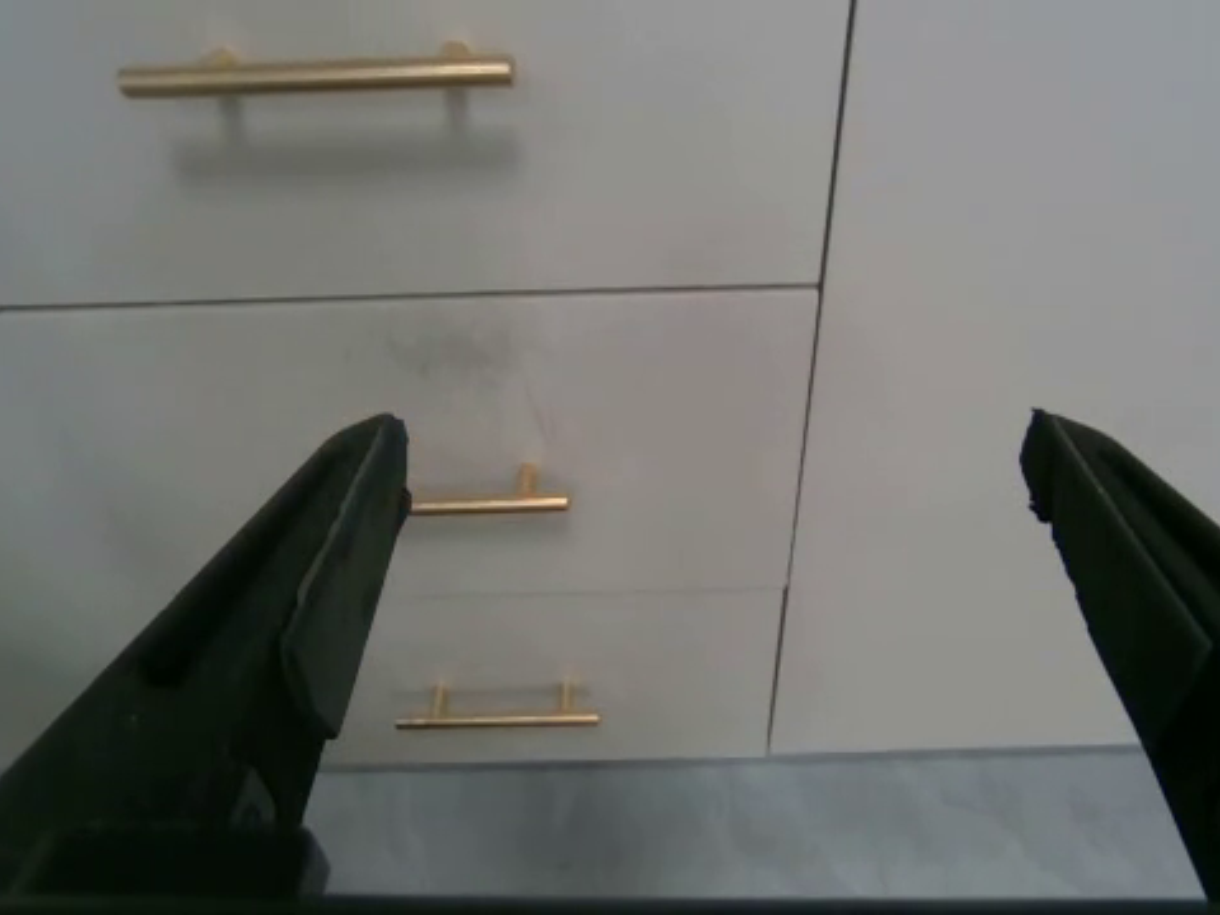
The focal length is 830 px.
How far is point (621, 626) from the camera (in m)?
0.559
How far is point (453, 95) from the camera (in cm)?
31.0
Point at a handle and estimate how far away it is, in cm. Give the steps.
Position in the image: (451, 72)
Endpoints: (117, 76), (514, 62)
Size in pixels = sqrt((514 - 117)^2 + (76 - 62)^2) = 397 px
Physical size: about 13.5 cm
Distance = focal length * physical size / size in pixels = 830 * 13.5 / 397 = 28.2 cm
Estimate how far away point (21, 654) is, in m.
0.612
